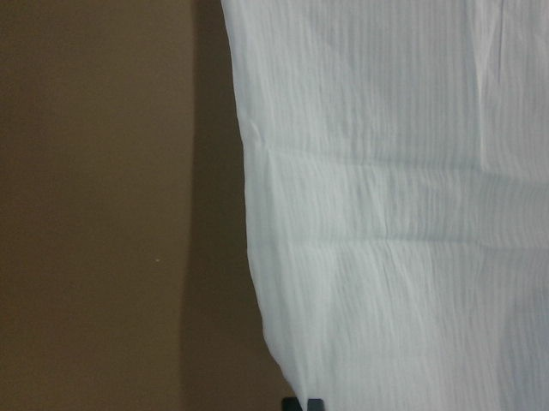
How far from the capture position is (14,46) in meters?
0.200

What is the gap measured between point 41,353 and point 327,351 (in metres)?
0.146

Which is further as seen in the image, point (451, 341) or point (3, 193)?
point (451, 341)

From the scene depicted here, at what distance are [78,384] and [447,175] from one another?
0.750 ft

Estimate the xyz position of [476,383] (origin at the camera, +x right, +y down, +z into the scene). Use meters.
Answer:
(0.118, 0.103, 0.233)

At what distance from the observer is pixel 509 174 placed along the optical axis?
0.762ft

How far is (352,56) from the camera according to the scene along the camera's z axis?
22.2 centimetres

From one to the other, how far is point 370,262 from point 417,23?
13.9 centimetres

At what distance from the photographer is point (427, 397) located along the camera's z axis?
0.751 ft

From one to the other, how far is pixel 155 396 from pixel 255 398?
5.3 centimetres

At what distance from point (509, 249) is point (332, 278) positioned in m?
0.109

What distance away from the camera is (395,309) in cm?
22.6

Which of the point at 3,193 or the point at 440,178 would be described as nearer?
the point at 3,193

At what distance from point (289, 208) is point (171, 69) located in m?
0.096

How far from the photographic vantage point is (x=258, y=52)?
215 millimetres

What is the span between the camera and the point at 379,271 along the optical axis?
0.735ft

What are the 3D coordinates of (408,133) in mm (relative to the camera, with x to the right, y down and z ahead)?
(76, -42, 226)

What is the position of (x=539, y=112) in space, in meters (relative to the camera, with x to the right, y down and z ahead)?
(0.157, -0.056, 0.235)

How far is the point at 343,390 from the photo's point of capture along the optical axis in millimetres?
217

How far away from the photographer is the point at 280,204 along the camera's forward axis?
209 millimetres

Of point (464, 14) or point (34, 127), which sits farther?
point (464, 14)
